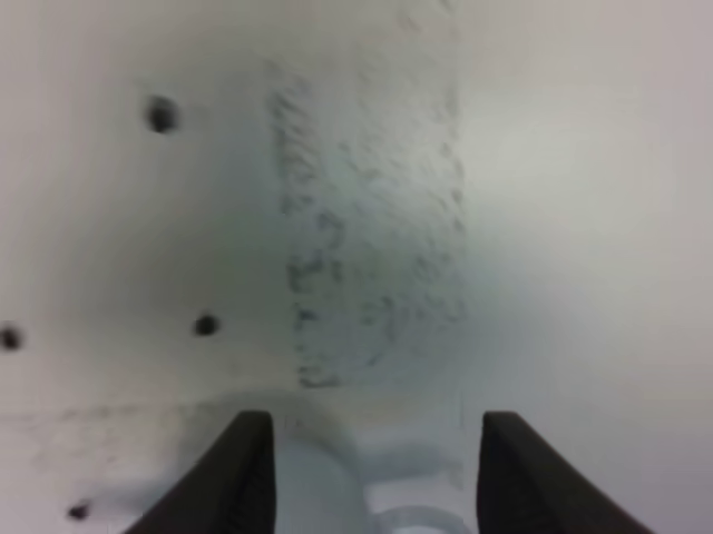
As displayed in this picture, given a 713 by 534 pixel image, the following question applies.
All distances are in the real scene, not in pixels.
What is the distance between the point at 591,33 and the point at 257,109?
10.2 cm

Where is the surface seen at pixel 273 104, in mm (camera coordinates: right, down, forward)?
(-26, -50, 211)

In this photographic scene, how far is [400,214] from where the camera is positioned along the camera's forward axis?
22.0 cm

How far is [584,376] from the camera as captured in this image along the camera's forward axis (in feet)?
0.751

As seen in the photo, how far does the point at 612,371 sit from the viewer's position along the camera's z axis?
22.8 cm

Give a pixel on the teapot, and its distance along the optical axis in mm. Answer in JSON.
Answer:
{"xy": [334, 490], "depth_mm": 247}

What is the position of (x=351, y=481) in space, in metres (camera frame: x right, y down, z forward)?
(-0.002, 0.078, 0.245)

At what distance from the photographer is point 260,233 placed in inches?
8.82

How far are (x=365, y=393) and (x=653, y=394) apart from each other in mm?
96

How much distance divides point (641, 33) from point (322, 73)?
0.094m

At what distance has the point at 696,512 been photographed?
23.7 cm

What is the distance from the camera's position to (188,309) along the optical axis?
23.4 cm

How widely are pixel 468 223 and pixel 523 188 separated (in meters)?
0.020

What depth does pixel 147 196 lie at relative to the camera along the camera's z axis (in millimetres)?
224

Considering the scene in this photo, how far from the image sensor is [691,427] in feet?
0.755
